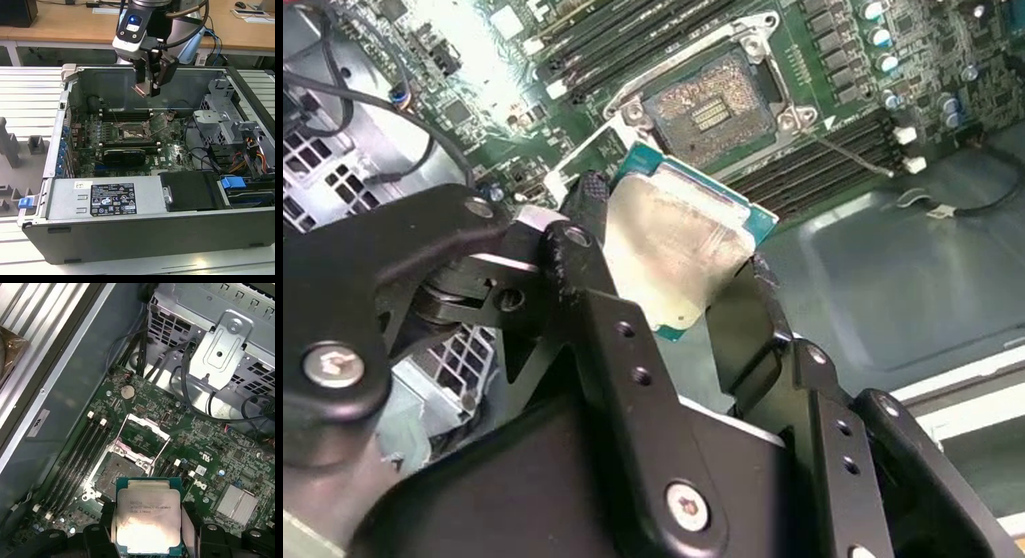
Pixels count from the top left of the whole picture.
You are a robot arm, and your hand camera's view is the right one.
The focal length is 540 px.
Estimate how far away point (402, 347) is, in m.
0.09
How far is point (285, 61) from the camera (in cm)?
27.3
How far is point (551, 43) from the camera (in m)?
0.27
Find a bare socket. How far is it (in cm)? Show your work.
Location: (714, 103)
Endpoints: (683, 49), (748, 166)
Size in pixels = sqrt((748 - 683)^2 + (166 - 49)^2) = 134 px
Real size: about 7.6 cm
Distance = focal length * real size / size in pixels = 540 * 7.6 / 134 = 30.6 cm
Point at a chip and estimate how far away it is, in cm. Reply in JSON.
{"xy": [676, 245], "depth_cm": 14.5}
